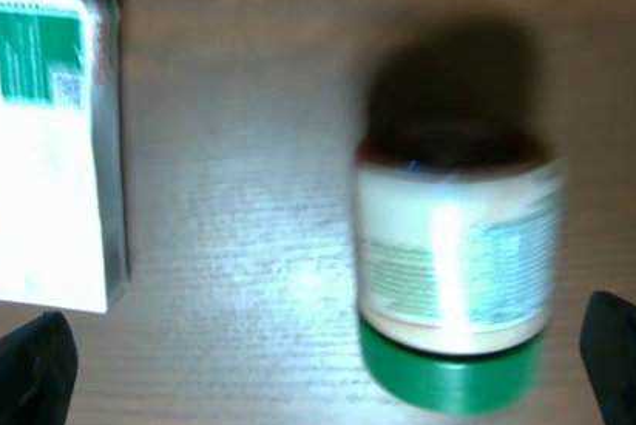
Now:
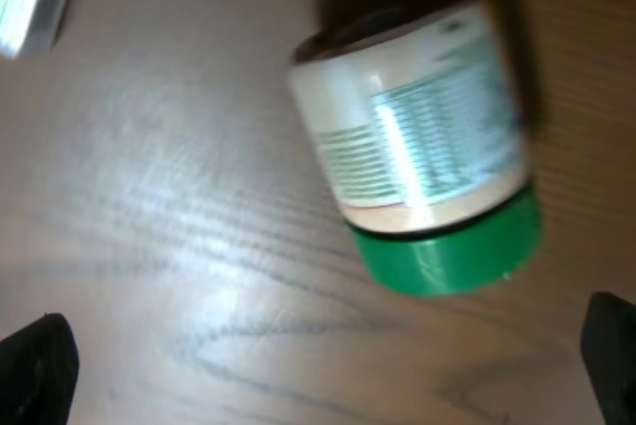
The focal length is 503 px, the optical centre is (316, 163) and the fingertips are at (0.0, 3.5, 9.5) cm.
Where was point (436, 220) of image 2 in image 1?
[476, 347]
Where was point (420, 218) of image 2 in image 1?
[453, 344]
